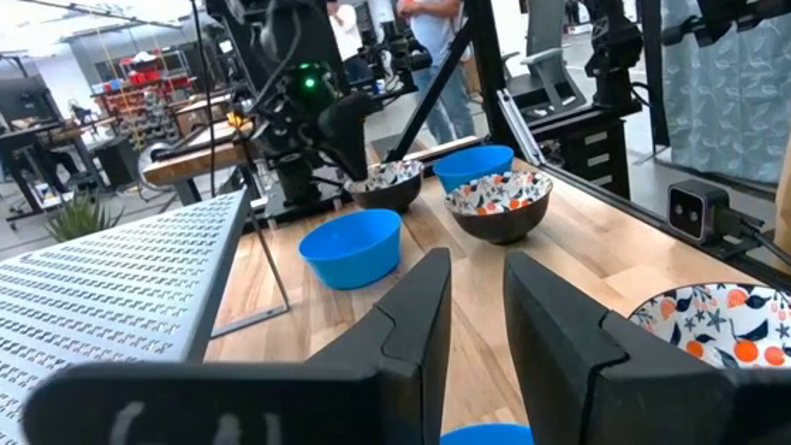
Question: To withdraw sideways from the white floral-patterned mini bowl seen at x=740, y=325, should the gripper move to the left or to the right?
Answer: left

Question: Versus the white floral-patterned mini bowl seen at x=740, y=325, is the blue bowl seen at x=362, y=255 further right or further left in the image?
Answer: left

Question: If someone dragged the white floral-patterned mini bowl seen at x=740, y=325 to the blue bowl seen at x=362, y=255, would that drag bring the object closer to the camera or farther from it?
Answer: farther

